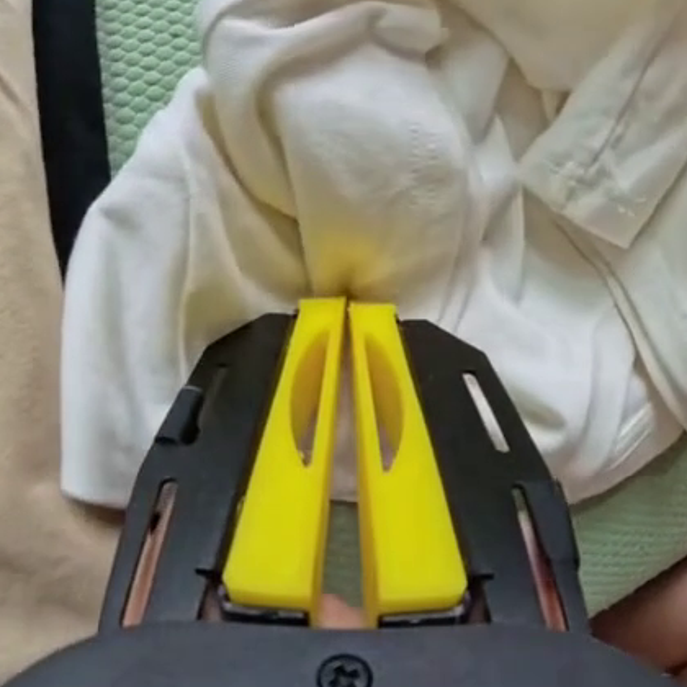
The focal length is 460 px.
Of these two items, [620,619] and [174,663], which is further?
[620,619]

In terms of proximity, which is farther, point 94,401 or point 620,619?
point 620,619

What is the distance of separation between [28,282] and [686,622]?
1.607 ft

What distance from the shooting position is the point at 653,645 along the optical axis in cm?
29.8

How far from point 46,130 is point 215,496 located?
0.158m

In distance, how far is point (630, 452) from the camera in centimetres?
21.8

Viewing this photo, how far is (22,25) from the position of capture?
112mm

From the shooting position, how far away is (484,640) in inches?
1.99

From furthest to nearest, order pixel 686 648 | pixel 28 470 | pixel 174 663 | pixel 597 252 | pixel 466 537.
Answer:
pixel 686 648 → pixel 597 252 → pixel 28 470 → pixel 466 537 → pixel 174 663

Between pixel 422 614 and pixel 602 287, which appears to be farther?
pixel 602 287

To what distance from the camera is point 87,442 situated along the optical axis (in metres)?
0.109

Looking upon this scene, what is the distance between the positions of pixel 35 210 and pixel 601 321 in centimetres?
24.9

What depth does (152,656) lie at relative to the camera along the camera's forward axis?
4.8 centimetres

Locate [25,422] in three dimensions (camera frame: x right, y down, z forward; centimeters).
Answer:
(-8.4, 2.1, 10.4)

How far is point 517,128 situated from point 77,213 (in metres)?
0.209

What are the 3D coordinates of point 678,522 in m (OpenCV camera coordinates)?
(0.228, 0.124, 0.251)

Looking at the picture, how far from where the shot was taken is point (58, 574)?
10.3 cm

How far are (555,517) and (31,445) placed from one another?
12.4cm

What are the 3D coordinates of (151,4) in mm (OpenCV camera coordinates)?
(-100, -173, 185)

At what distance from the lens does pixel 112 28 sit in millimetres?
181

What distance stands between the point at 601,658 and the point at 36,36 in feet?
0.820

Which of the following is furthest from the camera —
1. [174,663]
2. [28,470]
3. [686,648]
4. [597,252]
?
[686,648]

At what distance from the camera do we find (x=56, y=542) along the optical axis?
0.103 m
